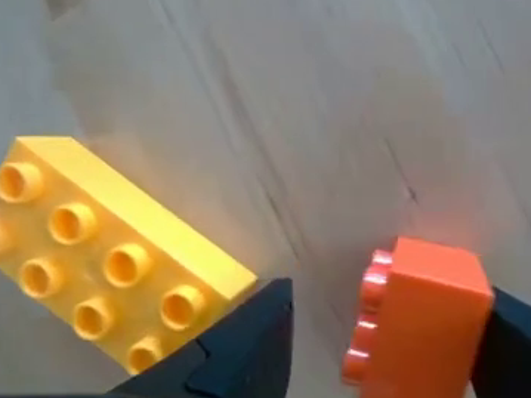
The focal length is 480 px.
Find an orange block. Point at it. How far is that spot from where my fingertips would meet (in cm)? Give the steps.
Where the fingertips would meet: at (382, 298), depth ≈ 10.9 cm
Orange block: at (423, 335), depth ≈ 9.3 cm
Forward = object depth − fingertip depth = 9.3 − 10.9 = -1.6 cm
Right of the fingertips ≈ 0.7 cm
Down from the fingertips ≈ 0.4 cm
Total distance = √(forward² + right² + down²) = √((-1.6)² + 0.7² + 0.4²) = 1.8 cm
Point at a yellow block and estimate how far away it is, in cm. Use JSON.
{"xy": [107, 274], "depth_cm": 10.7}
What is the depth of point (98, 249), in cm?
11.0
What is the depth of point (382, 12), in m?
0.11
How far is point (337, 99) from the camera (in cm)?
11.6
